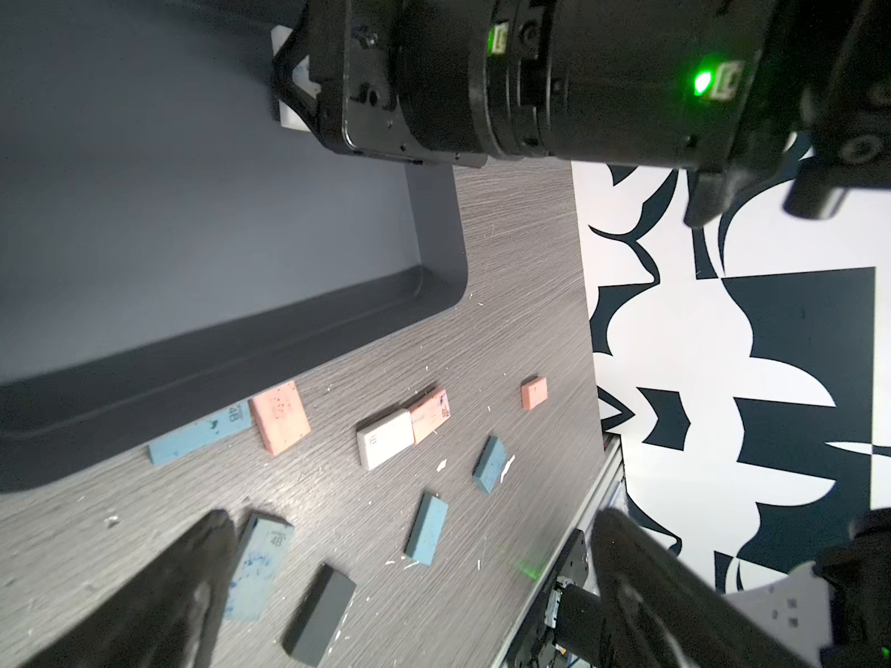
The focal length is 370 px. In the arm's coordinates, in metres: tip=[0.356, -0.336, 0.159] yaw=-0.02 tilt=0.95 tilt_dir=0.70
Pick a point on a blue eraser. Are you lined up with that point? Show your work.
Blue eraser: pixel (427, 527)
Where the gripper would land, going straight down: (209, 446)
Offset right in the image ≈ 0.164 m
Offset up in the image ≈ -0.084 m
Image right, in the arm's axes = (cos(yaw), sin(yaw)) = (cos(-0.02), sin(-0.02)) = (1.000, -0.020)
Image up, in the arm's axes = (-sin(yaw), cos(yaw)) = (0.020, 1.000)
Move = offset right × image right + offset up × image up = 0.164 × (1.000, -0.020) + (-0.084) × (0.020, 1.000) = (0.162, -0.087) m
New position = tip + move = (0.356, -0.336) + (0.162, -0.087) = (0.518, -0.423) m
Distance to move = √(0.162² + (-0.087)²) = 0.184 m
Lined up (within 0.02 m)? 0.184 ≥ 0.02, so no
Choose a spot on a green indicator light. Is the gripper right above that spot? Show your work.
Green indicator light: pixel (703, 82)
Where the gripper would land, going straight down: (209, 446)
Offset right in the image ≈ 0.026 m
Offset up in the image ≈ 0.096 m
Image right, in the arm's axes = (cos(yaw), sin(yaw)) = (cos(-0.02), sin(-0.02)) = (1.000, -0.020)
Image up, in the arm's axes = (-sin(yaw), cos(yaw)) = (0.020, 1.000)
Move = offset right × image right + offset up × image up = 0.026 × (1.000, -0.020) + 0.096 × (0.020, 1.000) = (0.028, 0.095) m
New position = tip + move = (0.356, -0.336) + (0.028, 0.095) = (0.384, -0.241) m
Distance to move = √(0.028² + 0.095²) = 0.099 m
Lined up (within 0.02 m)? 0.099 ≥ 0.02, so no
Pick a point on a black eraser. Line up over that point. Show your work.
Black eraser: pixel (309, 634)
Where the gripper would land, going straight down: (209, 446)
Offset right in the image ≈ 0.058 m
Offset up in the image ≈ -0.109 m
Image right, in the arm's axes = (cos(yaw), sin(yaw)) = (cos(-0.02), sin(-0.02)) = (1.000, -0.020)
Image up, in the arm's axes = (-sin(yaw), cos(yaw)) = (0.020, 1.000)
Move = offset right × image right + offset up × image up = 0.058 × (1.000, -0.020) + (-0.109) × (0.020, 1.000) = (0.056, -0.110) m
New position = tip + move = (0.356, -0.336) + (0.056, -0.110) = (0.412, -0.446) m
Distance to move = √(0.056² + (-0.110)²) = 0.123 m
Lined up before moving (within 0.02 m)? 0.123 ≥ 0.02, so no
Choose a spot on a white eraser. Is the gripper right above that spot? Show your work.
White eraser: pixel (387, 437)
Where the gripper would land, going straight down: (209, 446)
Offset right in the image ≈ 0.117 m
Offset up in the image ≈ -0.011 m (as if seen from straight overhead; perspective puts the point's pixel above the landing spot)
Image right, in the arm's axes = (cos(yaw), sin(yaw)) = (cos(-0.02), sin(-0.02)) = (1.000, -0.020)
Image up, in the arm's axes = (-sin(yaw), cos(yaw)) = (0.020, 1.000)
Move = offset right × image right + offset up × image up = 0.117 × (1.000, -0.020) + (-0.011) × (0.020, 1.000) = (0.117, -0.013) m
New position = tip + move = (0.356, -0.336) + (0.117, -0.013) = (0.473, -0.349) m
Distance to move = √(0.117² + (-0.013)²) = 0.118 m
Lined up (within 0.02 m)? 0.118 ≥ 0.02, so no
